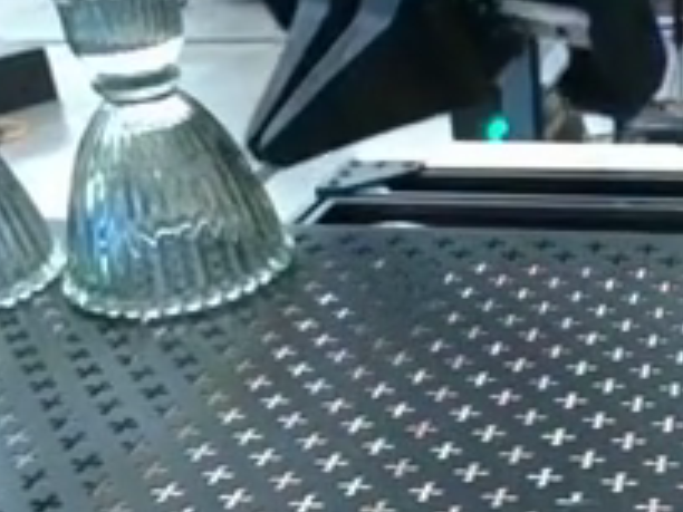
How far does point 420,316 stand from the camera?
30.1 centimetres

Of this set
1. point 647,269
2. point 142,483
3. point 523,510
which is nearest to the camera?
point 523,510

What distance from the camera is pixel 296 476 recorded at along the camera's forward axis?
0.775 ft

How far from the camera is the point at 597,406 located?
245 mm

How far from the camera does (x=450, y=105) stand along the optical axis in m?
0.38

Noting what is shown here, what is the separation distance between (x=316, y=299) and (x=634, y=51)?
4.82 inches

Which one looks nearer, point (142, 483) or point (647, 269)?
point (142, 483)

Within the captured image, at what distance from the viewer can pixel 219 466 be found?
0.799 ft

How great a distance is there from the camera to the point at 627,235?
1.092ft

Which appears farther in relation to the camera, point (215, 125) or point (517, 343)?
point (215, 125)

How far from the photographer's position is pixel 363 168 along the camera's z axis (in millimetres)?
781

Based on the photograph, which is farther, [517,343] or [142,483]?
[517,343]

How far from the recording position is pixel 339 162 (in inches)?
31.73

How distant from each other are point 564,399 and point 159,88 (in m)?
0.14

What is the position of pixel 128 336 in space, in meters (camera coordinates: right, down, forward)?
(-0.056, 0.023, 0.312)

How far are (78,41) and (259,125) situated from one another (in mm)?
77

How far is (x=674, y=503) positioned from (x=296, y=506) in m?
0.08

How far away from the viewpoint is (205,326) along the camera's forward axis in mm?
311

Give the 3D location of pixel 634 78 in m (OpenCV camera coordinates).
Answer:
(0.091, -0.055, 0.335)

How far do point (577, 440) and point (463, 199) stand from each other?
0.50 meters

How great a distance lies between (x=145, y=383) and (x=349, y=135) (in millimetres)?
127

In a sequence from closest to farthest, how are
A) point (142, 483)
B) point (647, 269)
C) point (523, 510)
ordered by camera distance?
point (523, 510) < point (142, 483) < point (647, 269)

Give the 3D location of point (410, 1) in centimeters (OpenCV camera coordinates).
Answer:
(2.3, -8.0, 35.8)
